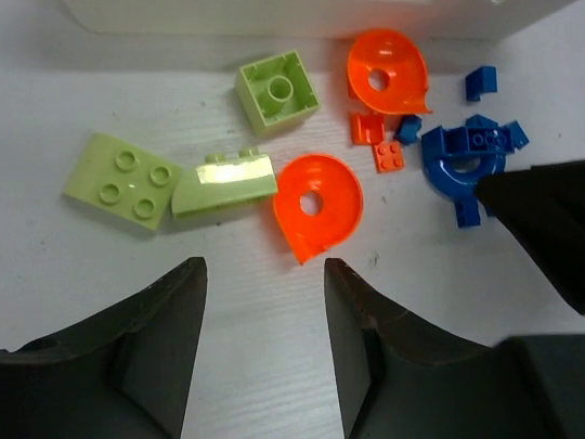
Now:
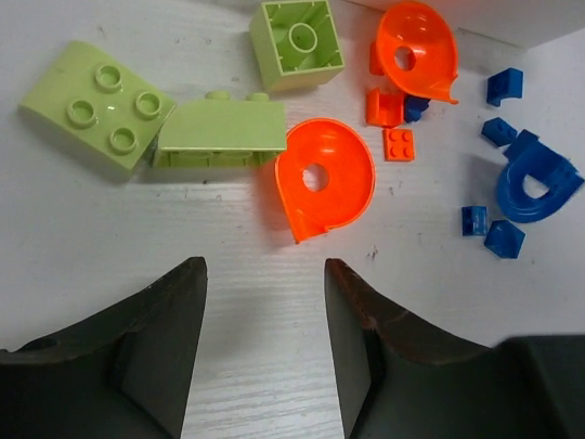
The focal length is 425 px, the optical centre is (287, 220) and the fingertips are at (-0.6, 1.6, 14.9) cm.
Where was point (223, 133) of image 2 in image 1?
[223, 189]
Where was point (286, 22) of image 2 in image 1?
[264, 74]
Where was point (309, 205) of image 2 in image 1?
[308, 228]
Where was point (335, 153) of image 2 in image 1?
[324, 181]
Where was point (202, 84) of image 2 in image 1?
[202, 141]
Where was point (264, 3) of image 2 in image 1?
[242, 68]
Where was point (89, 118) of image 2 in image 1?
[116, 196]
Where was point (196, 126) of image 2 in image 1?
[200, 188]
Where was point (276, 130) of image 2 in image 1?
[266, 177]
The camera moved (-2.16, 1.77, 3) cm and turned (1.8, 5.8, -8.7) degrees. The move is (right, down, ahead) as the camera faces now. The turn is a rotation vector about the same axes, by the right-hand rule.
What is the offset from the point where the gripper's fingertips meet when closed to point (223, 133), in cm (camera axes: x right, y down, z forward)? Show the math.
In image 1: (223, 189)
Lens distortion: small
With the camera's turn undone = (223, 189) rotated by (-1.8, -5.8, 8.7) degrees = (183, 189)
Disparity in y = 189 − 133 = 56 px
Pixels from centre = 189 − 220 = -31 px
Depth = (focal length × move down − pixels from centre × move ahead) ÷ disparity = (425 × 1.77 − (-31) × 3) ÷ 56 = (752.25 − (-93)) ÷ 56 = 845.25 ÷ 56 = 15.1 cm
Right of the camera = (x − centre x) × depth ÷ focal length = (223 − 287) × 15.1 ÷ 425 = -2.3 cm
Down from the camera = (y − centre y) × depth ÷ focal length = (133 − 220) × 15.1 ÷ 425 = -3.1 cm
From the fingertips = (right, down, depth) − fingertips = (-2.3, -3.1, 15.1) − (-0.6, 1.6, 14.9) = (-1.7, -4.7, 0.2) cm
If I closed now, would that point be between the fingertips? no
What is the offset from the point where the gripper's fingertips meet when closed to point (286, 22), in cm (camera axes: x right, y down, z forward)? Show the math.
In image 1: (264, 74)
Lens distortion: small
With the camera's turn undone = (264, 74) rotated by (-1.8, -5.8, 8.7) degrees = (243, 83)
Disparity in y = 83 − 22 = 61 px
Pixels from centre = 83 − 220 = -137 px
Depth = (focal length × move down − pixels from centre × move ahead) ÷ disparity = (425 × 1.77 − (-137) × 3) ÷ 61 = (752.25 − (-411)) ÷ 61 = 1163.25 ÷ 61 = 19.1 cm
Right of the camera = (x − centre x) × depth ÷ focal length = (286 − 287) × 19.1 ÷ 425 = 0.0 cm
Down from the camera = (y − centre y) × depth ÷ focal length = (22 − 220) × 19.1 ÷ 425 = -8.9 cm
From the fingertips = (right, down, depth) − fingertips = (0.0, -8.9, 19.1) − (-0.6, 1.6, 14.9) = (0.6, -10.5, 4.2) cm
If I closed now, would that point be between the fingertips? no
